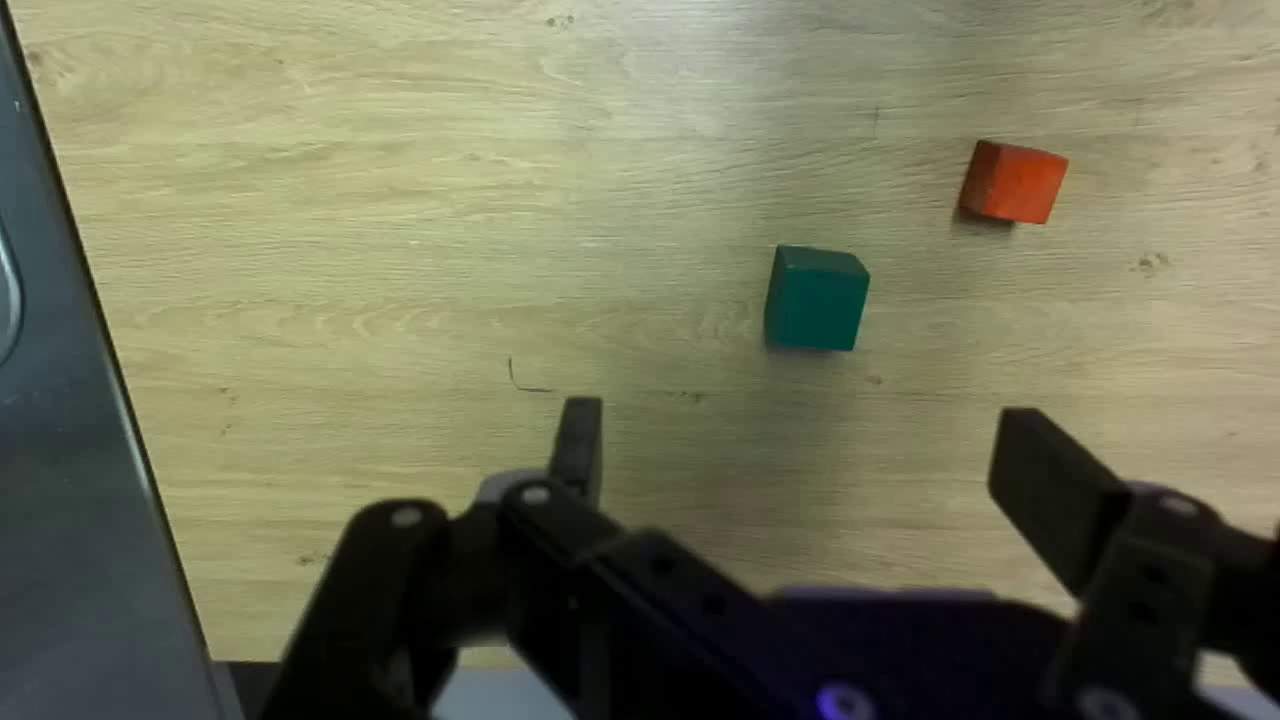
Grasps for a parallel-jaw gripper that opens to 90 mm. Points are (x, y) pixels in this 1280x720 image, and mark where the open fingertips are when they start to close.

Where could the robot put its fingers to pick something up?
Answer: [[805, 229], [821, 355]]

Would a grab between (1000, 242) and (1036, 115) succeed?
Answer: Yes

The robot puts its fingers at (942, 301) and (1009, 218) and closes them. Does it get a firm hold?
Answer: No

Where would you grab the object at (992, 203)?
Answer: [[972, 225], [1041, 133]]

